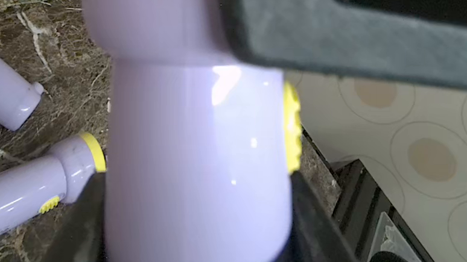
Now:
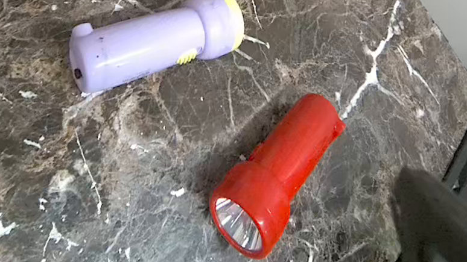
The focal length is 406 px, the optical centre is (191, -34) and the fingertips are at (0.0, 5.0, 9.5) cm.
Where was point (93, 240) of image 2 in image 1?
out of view
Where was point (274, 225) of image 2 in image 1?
out of view
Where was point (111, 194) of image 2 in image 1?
out of view
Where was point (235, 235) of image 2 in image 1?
out of view
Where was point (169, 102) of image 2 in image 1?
[33, 253]
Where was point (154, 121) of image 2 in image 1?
out of view
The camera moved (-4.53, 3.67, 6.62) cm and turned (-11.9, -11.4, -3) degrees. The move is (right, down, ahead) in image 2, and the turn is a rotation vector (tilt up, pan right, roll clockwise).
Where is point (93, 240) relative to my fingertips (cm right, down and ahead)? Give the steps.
In image 1: out of view, so can't triangulate
Depth by eye ≈ 23.1 cm
Right of the camera ≈ -5.6 cm
Down from the camera ≈ 14.7 cm
Offset = (right, down, depth) - fingertips = (-5.6, 14.7, 23.1) - (0.0, 5.0, 9.5) = (-5.6, 9.7, 13.6) cm
Between the fingers? no
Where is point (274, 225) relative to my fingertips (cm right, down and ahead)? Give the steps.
In image 1: out of view, so can't triangulate
Depth by eye ≈ 24.1 cm
Right of the camera ≈ 4.9 cm
Down from the camera ≈ 14.5 cm
Offset = (right, down, depth) - fingertips = (4.9, 14.5, 24.1) - (0.0, 5.0, 9.5) = (4.9, 9.5, 14.6) cm
Between the fingers? no
